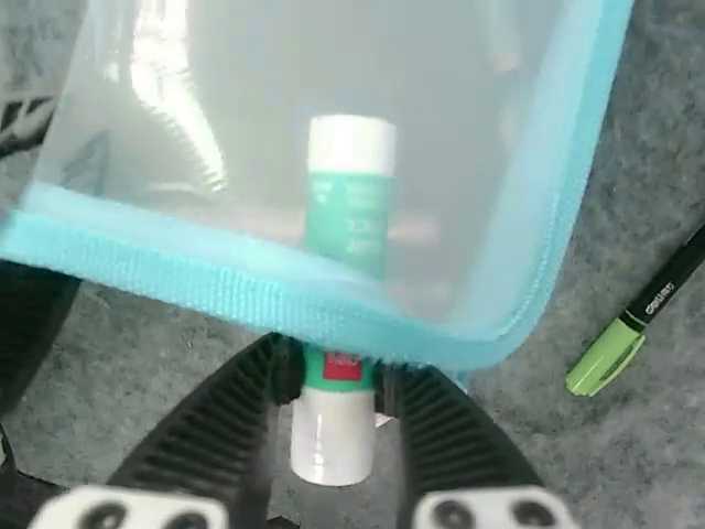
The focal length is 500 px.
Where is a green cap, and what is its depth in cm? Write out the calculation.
Position in the image: (618, 344)
Opposite edges: (577, 393), (631, 328)
Apparent span = √((631 - 577)² + (393 - 328)²) = 85 px
Actual span ≈ 3.9 cm
Distance from the camera = focal length · actual span / apparent span = 500 · 3.9 / 85 = 22.9 cm
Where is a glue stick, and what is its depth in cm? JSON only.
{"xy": [350, 148], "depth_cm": 12.4}
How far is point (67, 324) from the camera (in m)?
0.23
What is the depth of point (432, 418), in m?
0.10
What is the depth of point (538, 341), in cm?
23.6
